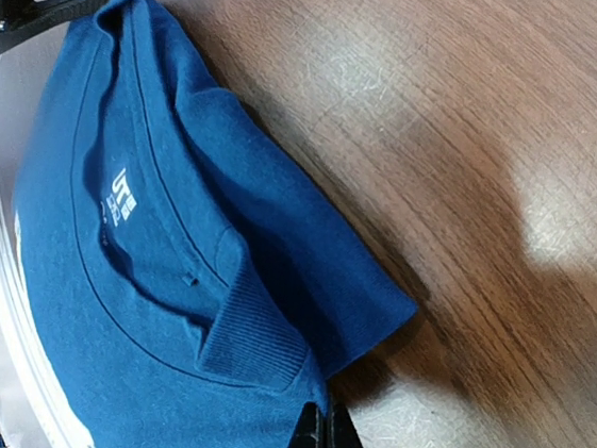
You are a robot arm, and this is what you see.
Estimate the true distance between the point at x=503, y=202 and the point at x=468, y=239. Measure in mm. A rough figure will do. Number only.
Answer:
15
Estimate the true distance between the point at x=36, y=151 and the point at x=131, y=338. Measure in mm. A rough figure will do. Number only.
Answer:
157
Estimate the true distance between the point at x=53, y=125 and the point at x=183, y=129. Measure in mm. A rough figure will do. Number only.
Answer:
133
Say the depth of the point at x=468, y=239. Measure in mm. A rough figure will do. Number only.
Answer:
97
How far from the camera would you say the point at x=131, y=338 is, in mm? A rough figure will do. Number only.
Answer:
136
which one is more distant the point at x=503, y=202 or the point at x=183, y=129
Answer:
point at x=183, y=129
Please tell me the depth of the point at x=241, y=17 as seen from the camera. Measure in mm. A rough figure will do. Number only.
Answer:
138
I'd like the distance from the camera to the point at x=36, y=151. Measure in mm. A rough figure will do. Number only.
Answer:
197
